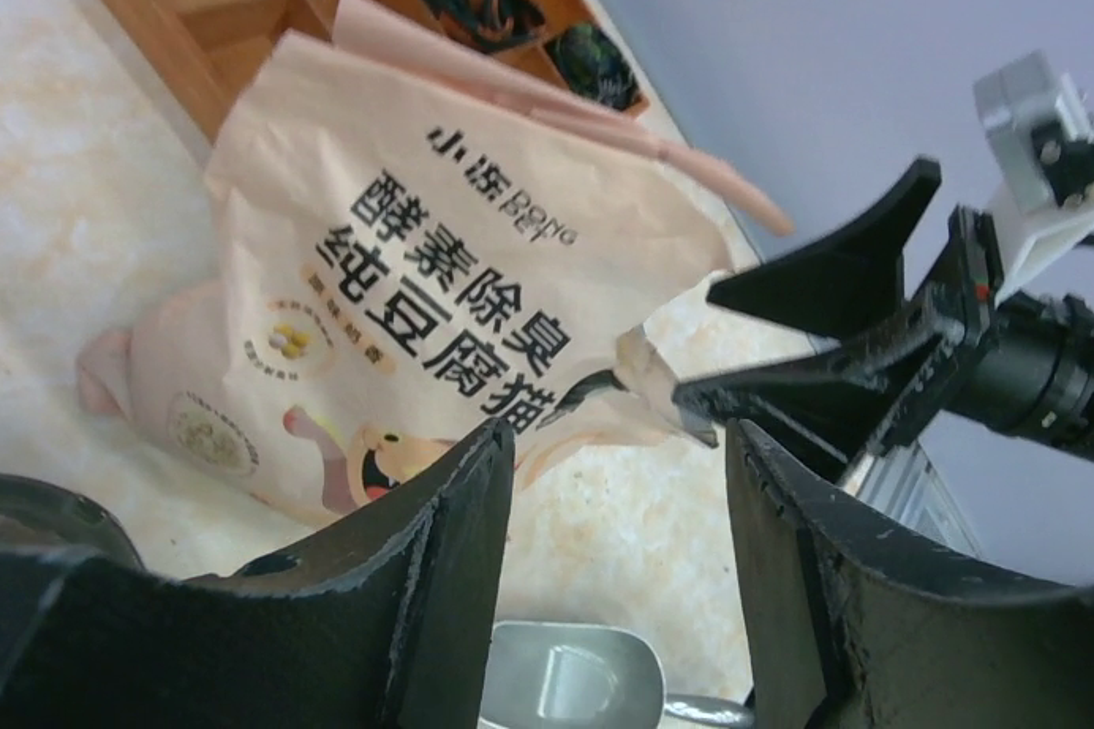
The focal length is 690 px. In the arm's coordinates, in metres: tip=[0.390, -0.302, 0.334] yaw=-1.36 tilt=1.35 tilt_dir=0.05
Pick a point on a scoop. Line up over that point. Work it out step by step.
Scoop: pixel (571, 672)
Spot straight below the gripper: (298, 575)
Gap right in the picture ≈ 0.192 m
Gap up in the picture ≈ -0.051 m
Picture right, in the arm's axes = (cos(yaw), sin(yaw)) = (cos(-1.36), sin(-1.36)) = (0.209, -0.978)
Picture up, in the arm's axes = (-sin(yaw), cos(yaw)) = (0.978, 0.209)
Move = gap right × picture right + gap up × picture up = 0.192 × (0.209, -0.978) + (-0.051) × (0.978, 0.209) = (-0.010, -0.198) m
Target = tip + move = (0.390, -0.302) + (-0.010, -0.198) = (0.380, -0.500) m
Distance to move = √((-0.010)² + (-0.198)²) = 0.198 m
Lined up before the move (within 0.02 m)? 0.198 ≥ 0.02, so no
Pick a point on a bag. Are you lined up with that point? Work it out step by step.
Bag: pixel (460, 247)
Spot straight below the gripper: (298, 575)
Gap right in the picture ≈ -0.004 m
Gap up in the picture ≈ 0.101 m
Picture right, in the arm's axes = (cos(yaw), sin(yaw)) = (cos(-1.36), sin(-1.36)) = (0.209, -0.978)
Picture up, in the arm's axes = (-sin(yaw), cos(yaw)) = (0.978, 0.209)
Move = gap right × picture right + gap up × picture up = -0.004 × (0.209, -0.978) + 0.101 × (0.978, 0.209) = (0.098, 0.025) m
Target = tip + move = (0.390, -0.302) + (0.098, 0.025) = (0.488, -0.277) m
Distance to move = √(0.098² + 0.025²) = 0.101 m
Lined up (within 0.02 m)? 0.101 ≥ 0.02, so no
